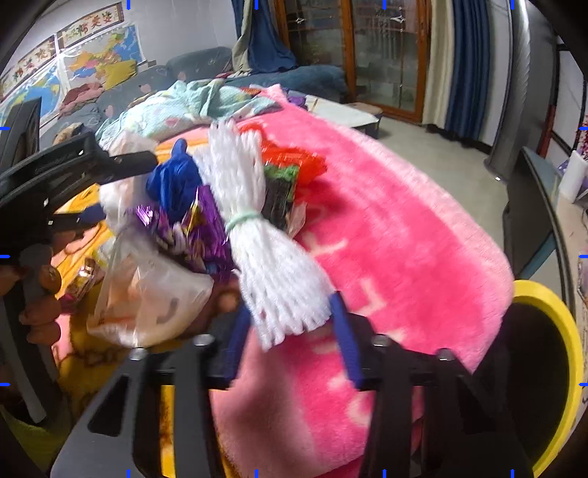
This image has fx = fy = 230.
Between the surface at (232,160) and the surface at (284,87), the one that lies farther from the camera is the surface at (284,87).
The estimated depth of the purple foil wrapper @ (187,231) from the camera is 12.3 cm.
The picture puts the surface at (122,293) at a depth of 9.9 cm.
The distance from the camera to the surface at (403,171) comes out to 21.9 cm.
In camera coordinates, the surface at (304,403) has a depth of 9.4 cm.
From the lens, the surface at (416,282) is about 13.2 cm away.
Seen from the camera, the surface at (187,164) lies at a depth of 13.4 cm.
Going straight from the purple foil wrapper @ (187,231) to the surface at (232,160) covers 5.1 cm.
